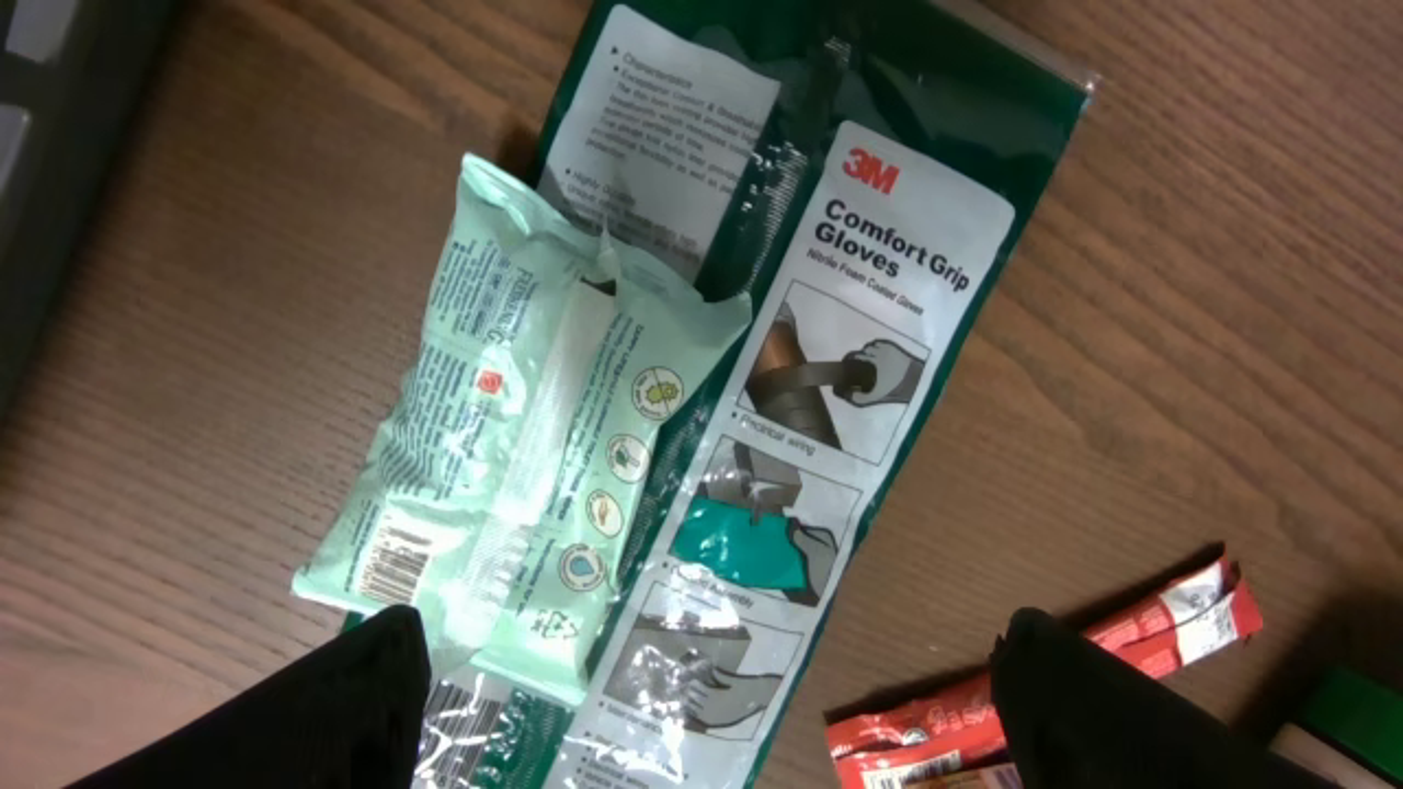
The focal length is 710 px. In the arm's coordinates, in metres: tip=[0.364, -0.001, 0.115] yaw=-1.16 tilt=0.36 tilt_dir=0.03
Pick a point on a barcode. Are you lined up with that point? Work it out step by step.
Barcode: at (397, 562)
Going straight down, the gripper lands at: (651, 468)
Gap right in the picture: about -0.066 m
Gap up in the picture: about -0.021 m
Picture right, in the arm's axes = (cos(yaw), sin(yaw)) = (cos(-1.16), sin(-1.16)) = (0.399, -0.917)
Picture up, in the arm's axes = (-sin(yaw), cos(yaw)) = (0.917, 0.399)
Move = gap right * picture right + gap up * picture up = -0.066 * (0.399, -0.917) + (-0.021) * (0.917, 0.399) = (-0.046, 0.052) m
New position = tip + move = (0.364, -0.001) + (-0.046, 0.052) = (0.318, 0.051) m
Distance to move = sqrt((-0.046)^2 + 0.052^2) = 0.069 m
Lined up (within 0.02 m)? 0.069 >= 0.02, so no
